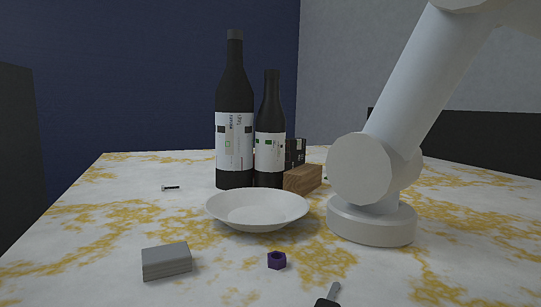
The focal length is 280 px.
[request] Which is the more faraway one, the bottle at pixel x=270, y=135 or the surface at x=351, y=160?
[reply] Of the bottle at pixel x=270, y=135 and the surface at x=351, y=160, the one sitting further away is the bottle at pixel x=270, y=135.
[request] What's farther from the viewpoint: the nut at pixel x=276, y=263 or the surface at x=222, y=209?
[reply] Between the nut at pixel x=276, y=263 and the surface at x=222, y=209, the greater distance from the camera belongs to the surface at x=222, y=209.
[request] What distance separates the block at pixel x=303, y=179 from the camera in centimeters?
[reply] The block at pixel x=303, y=179 sits 50.9 centimeters from the camera.
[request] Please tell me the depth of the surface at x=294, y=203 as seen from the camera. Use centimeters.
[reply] In camera coordinates, the surface at x=294, y=203 has a depth of 44.0 centimeters.
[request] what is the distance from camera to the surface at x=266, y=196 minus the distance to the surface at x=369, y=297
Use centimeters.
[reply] The surface at x=266, y=196 is farther from the camera than the surface at x=369, y=297 by 22.2 centimeters.
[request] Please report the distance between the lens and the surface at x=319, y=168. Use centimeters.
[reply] From the lens, the surface at x=319, y=168 is about 57.7 centimeters away.
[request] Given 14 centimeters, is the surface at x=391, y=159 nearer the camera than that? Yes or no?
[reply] no
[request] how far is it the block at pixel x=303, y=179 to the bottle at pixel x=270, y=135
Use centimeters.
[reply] The direct distance between the block at pixel x=303, y=179 and the bottle at pixel x=270, y=135 works out to 10.1 centimeters.
